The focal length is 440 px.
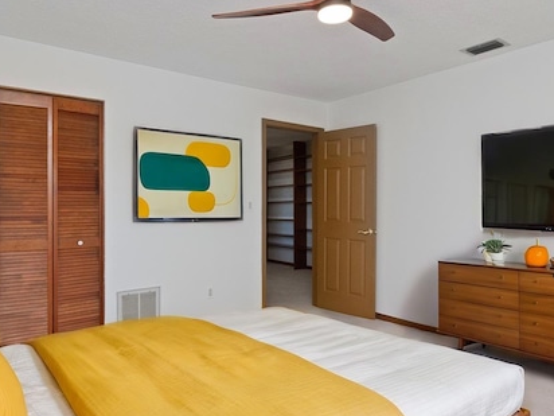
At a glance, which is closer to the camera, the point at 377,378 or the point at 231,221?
the point at 377,378

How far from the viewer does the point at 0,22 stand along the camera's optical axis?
3.14m

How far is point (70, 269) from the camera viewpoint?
12.3 feet

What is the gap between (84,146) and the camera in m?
3.84

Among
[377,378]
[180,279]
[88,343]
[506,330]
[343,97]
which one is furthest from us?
[343,97]

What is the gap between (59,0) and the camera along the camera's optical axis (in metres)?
2.80

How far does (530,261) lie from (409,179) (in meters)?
1.51

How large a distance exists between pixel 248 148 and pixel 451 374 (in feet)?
11.7

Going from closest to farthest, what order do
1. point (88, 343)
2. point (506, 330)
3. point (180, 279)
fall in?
point (88, 343) → point (506, 330) → point (180, 279)

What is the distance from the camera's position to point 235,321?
254cm

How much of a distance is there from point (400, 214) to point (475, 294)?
134cm

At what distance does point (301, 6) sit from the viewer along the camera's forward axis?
2.26 m

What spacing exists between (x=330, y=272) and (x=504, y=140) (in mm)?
2531

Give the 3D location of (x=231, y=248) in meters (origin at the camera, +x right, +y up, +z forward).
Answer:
(-0.49, -0.44, 4.76)

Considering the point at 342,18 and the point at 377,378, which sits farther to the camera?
the point at 342,18

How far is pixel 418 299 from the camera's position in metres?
4.54

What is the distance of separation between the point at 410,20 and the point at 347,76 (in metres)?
1.34

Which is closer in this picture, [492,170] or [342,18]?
[342,18]

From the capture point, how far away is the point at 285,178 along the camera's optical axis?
30.1 feet

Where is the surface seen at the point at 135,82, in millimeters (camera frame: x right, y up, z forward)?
(-1332, 1177, 4083)

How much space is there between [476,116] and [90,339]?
3.66m

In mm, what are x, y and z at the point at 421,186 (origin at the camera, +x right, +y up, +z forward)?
(1496, 224, 4495)

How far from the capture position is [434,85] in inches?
171
